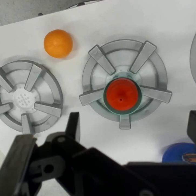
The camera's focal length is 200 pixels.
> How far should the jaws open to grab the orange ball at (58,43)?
0.042 m
